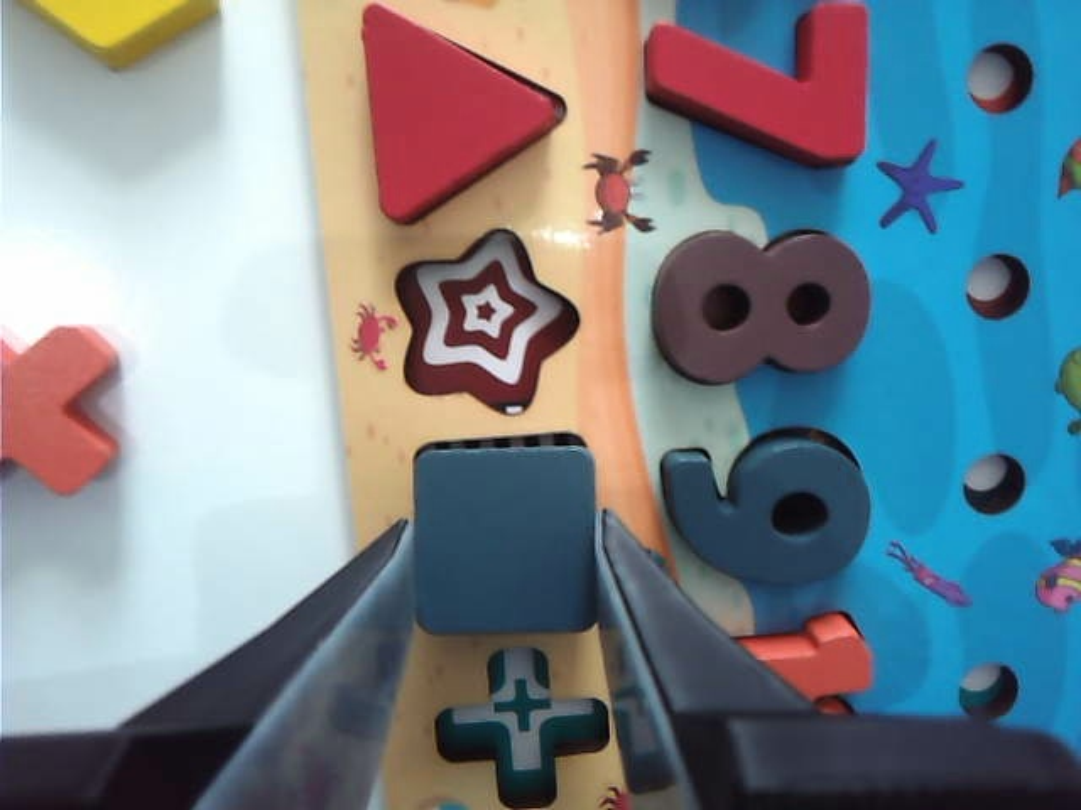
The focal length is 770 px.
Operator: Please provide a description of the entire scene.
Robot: A gripper with two dark fingers holds a blue square block over a colourful, beach-themed puzzle board decorated with sea creatures. The board holds a red triangle and number pieces, while a star-shaped recess and a cross-shaped recess are empty. A yellow block and an orange-red cross-shaped piece lie on the white surface to the left.
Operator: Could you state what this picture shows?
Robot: The picture shows a gripper holding a blue square block above a children's puzzle board with shape and number pieces.
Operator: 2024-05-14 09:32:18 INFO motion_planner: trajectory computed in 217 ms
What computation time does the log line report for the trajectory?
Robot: 217 ms
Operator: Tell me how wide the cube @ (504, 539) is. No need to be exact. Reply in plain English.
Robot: The cube @ (504, 539) has a width of 3 cm.
